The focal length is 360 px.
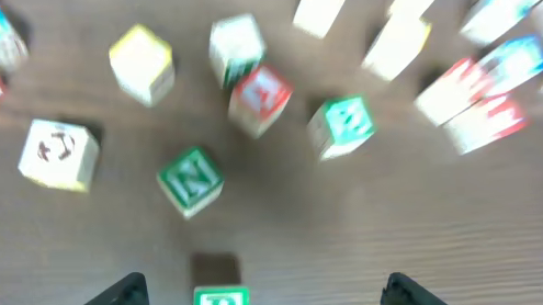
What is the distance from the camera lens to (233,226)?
23.7cm

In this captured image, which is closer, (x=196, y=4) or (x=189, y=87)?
(x=189, y=87)

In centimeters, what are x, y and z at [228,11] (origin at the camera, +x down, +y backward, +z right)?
(-11.4, -29.1, -3.5)

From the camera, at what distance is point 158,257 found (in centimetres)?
22.2

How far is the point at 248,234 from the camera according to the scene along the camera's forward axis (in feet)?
0.78

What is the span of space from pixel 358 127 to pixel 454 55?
0.493 ft

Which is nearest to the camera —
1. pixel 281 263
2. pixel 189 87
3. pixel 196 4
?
pixel 281 263

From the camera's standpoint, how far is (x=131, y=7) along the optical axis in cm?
27.5

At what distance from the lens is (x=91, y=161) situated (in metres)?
0.22

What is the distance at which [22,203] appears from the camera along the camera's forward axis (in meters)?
0.21

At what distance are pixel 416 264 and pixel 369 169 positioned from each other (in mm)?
76

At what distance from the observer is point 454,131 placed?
0.29 metres

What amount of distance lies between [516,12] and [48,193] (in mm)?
391

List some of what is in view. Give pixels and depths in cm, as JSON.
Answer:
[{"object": "red block", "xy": [260, 97], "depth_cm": 23.6}]

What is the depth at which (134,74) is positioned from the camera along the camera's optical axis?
0.23m

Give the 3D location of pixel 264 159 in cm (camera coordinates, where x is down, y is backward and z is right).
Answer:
(0.5, -25.7, -0.5)

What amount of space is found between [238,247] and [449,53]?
9.96 inches

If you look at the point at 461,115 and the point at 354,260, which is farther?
the point at 461,115
